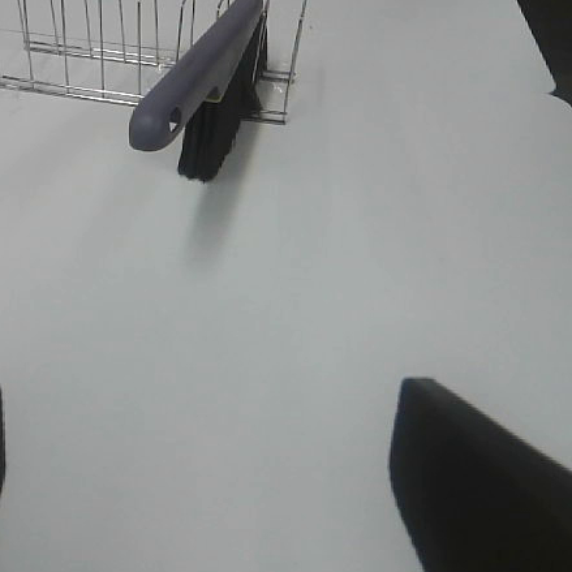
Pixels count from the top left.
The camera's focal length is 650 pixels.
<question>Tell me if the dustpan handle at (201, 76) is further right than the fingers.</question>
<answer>yes</answer>
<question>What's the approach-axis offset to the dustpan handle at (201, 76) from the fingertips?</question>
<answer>37.1 cm</answer>
